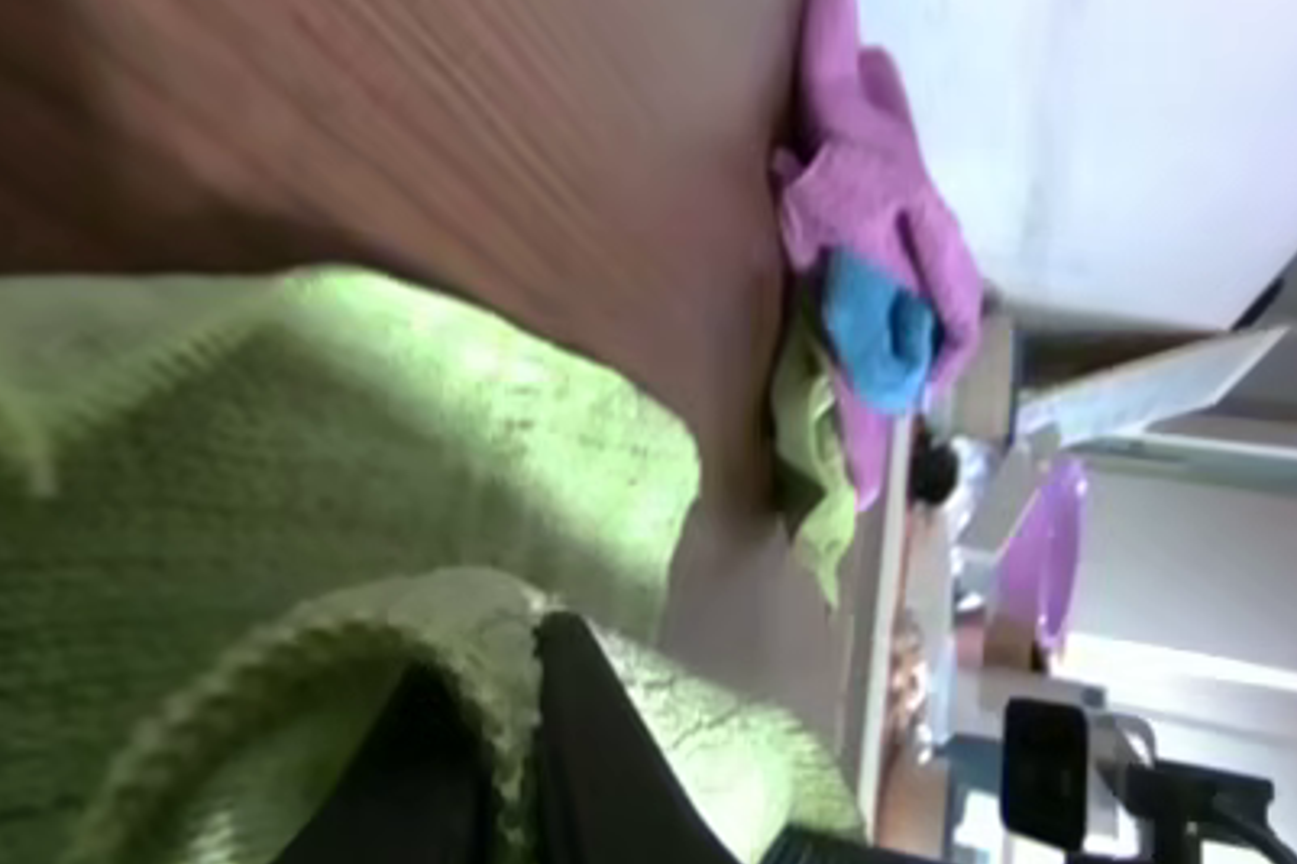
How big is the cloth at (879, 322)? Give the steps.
Physical span ≈ 5.3 cm
Edges: (850, 381), (898, 285)
Apparent span = √((898 - 850)² + (381 - 285)²) = 107 px
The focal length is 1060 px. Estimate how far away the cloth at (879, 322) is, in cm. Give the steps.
Depth = focal length × physical span / apparent span = 1060 × 5.3 / 107 = 52.5 cm
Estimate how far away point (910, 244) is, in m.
0.484
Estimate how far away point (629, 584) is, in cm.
31.1
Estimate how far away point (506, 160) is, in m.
0.232
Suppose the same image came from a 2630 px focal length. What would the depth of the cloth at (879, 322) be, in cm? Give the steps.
Depth = focal length × physical span / apparent span = 2630 × 5.3 / 107 = 130.3 cm
